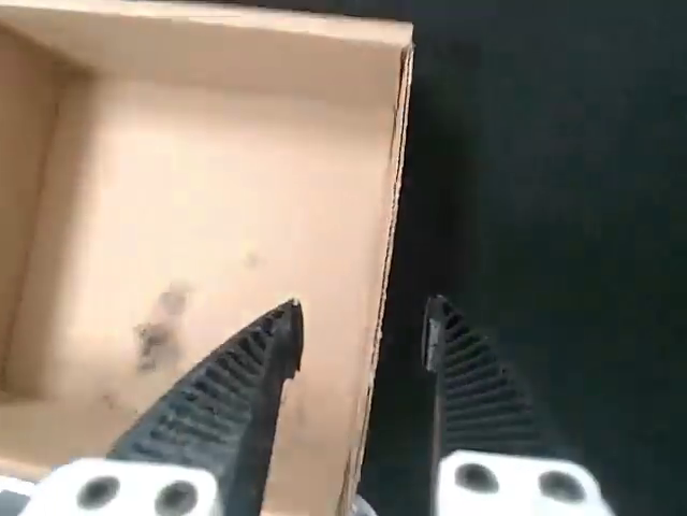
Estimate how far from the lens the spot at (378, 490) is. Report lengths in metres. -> About 0.188m
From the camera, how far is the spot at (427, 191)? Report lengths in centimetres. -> About 19.1cm
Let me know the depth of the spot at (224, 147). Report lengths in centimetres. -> About 20.0cm
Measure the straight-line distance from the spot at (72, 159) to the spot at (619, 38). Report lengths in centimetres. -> About 22.5cm
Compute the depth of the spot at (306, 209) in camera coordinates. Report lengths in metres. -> About 0.194m
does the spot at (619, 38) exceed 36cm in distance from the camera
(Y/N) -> N
